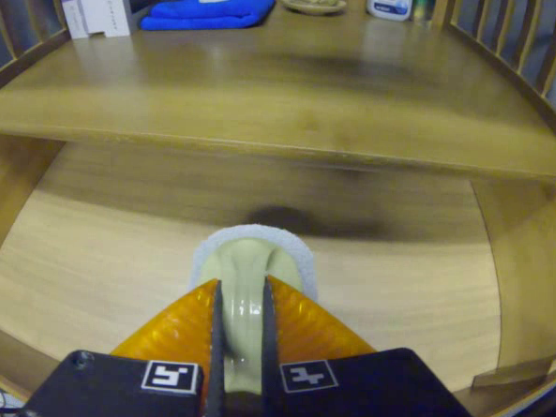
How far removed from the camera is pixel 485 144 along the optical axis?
163 millimetres

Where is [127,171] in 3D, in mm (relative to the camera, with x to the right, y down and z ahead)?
(-152, -40, 276)

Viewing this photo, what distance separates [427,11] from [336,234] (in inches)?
15.22

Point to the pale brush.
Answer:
(247, 265)

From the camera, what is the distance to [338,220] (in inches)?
9.83

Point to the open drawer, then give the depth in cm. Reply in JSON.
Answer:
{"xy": [88, 260], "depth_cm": 21.7}

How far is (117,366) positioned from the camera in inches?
2.56

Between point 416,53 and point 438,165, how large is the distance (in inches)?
7.33

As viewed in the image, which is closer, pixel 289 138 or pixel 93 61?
pixel 289 138

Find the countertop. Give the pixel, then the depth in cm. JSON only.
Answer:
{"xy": [276, 91], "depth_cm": 18.3}

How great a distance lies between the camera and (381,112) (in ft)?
0.572

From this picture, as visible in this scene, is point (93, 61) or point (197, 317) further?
point (93, 61)

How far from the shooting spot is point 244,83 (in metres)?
0.188

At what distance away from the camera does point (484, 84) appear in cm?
22.1

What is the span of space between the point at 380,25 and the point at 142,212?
0.374 meters

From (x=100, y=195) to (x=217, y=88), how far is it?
0.172 metres

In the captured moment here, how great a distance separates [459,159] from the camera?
6.05 inches

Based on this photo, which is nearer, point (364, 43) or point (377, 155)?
point (377, 155)

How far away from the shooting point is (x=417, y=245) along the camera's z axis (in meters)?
0.234

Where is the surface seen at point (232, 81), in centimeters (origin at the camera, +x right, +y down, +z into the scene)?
(-3.1, -10.0, 19.0)
